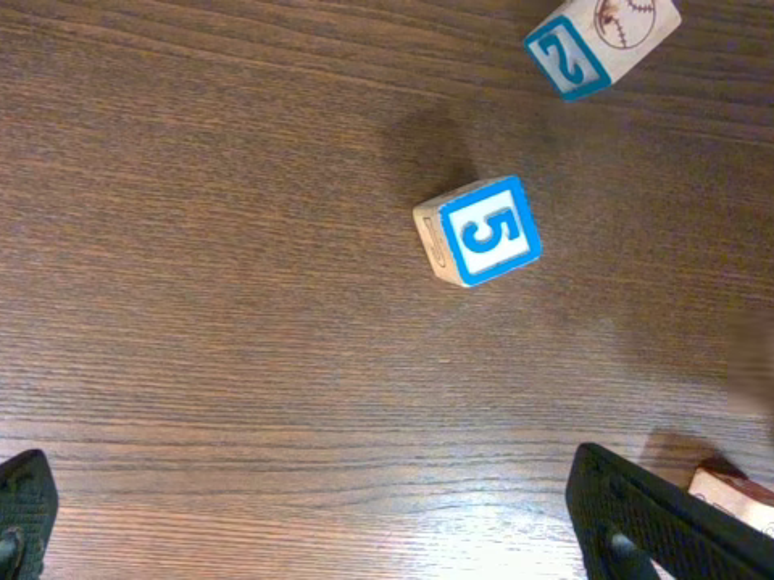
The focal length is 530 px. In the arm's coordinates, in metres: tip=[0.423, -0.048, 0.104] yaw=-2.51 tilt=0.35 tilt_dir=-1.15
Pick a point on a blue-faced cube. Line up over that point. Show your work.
Blue-faced cube: pixel (473, 223)
Where the gripper would land: (291, 345)
Error right in the image: about 0.060 m
Error up in the image: about 0.048 m
Image right, in the arm's axes = (cos(yaw), sin(yaw)) = (cos(-2.51), sin(-2.51)) = (-0.807, -0.590)
Image up, in the arm's axes = (-sin(yaw), cos(yaw)) = (0.590, -0.807)
Move = error right * image right + error up * image up = 0.060 * (-0.807, -0.590) + 0.048 * (0.590, -0.807) = (-0.020, -0.074) m
Target = tip + move = (0.423, -0.048) + (-0.020, -0.074) = (0.403, -0.122) m
Distance to move = sqrt((-0.020)^2 + (-0.074)^2) = 0.077 m
Lined up already (within 0.02 m)? 0.077 >= 0.02, so no
